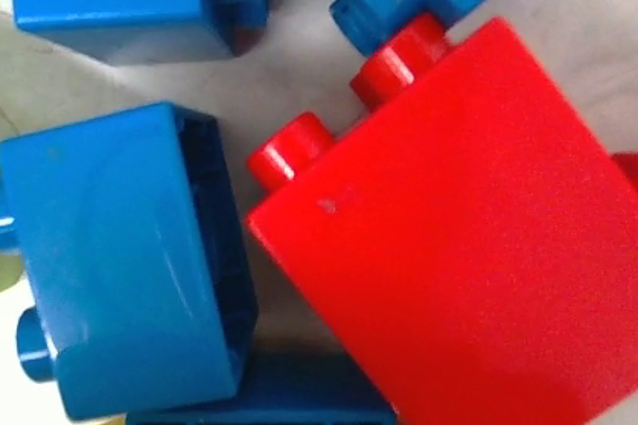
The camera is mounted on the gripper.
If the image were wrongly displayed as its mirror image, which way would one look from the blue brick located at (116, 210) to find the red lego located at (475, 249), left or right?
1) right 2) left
2
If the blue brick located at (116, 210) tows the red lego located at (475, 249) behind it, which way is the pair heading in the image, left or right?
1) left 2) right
1
